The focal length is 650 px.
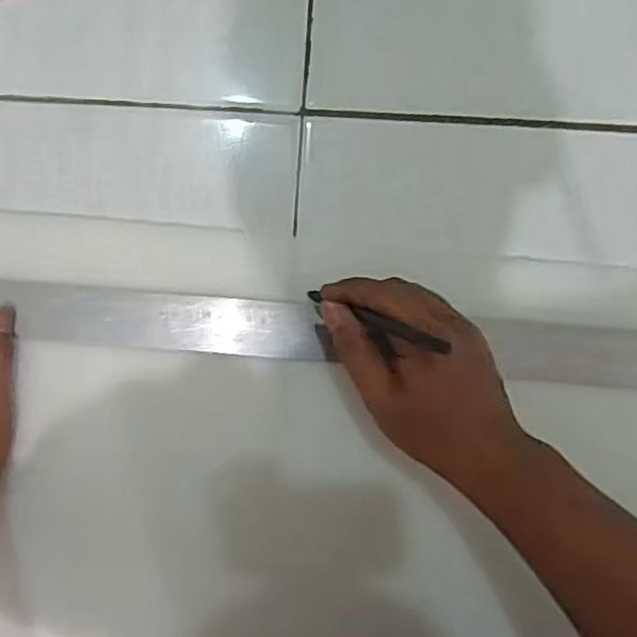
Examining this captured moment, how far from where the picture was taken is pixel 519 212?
0.466 metres

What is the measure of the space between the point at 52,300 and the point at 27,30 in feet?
0.640

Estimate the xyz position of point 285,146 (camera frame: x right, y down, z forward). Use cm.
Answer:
(-2.5, -12.1, 44.7)

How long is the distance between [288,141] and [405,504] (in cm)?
25.7

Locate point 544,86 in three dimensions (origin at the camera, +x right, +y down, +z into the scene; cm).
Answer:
(14.9, -16.1, 46.6)

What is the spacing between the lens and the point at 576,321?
1.546 feet

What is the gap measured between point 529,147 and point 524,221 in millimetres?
50

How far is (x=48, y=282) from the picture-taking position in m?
0.429

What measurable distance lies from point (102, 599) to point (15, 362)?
17.1cm

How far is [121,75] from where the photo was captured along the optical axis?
437mm

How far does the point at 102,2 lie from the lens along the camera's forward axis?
1.400ft

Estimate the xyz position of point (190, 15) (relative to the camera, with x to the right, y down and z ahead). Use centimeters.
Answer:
(-9.1, -21.6, 43.6)

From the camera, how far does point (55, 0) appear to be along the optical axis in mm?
420

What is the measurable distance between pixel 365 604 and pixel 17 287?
1.044ft

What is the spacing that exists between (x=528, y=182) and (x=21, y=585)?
435mm

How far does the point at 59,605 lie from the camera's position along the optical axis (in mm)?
427

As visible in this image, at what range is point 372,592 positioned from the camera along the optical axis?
0.460 meters

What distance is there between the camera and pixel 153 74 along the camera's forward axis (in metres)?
0.440
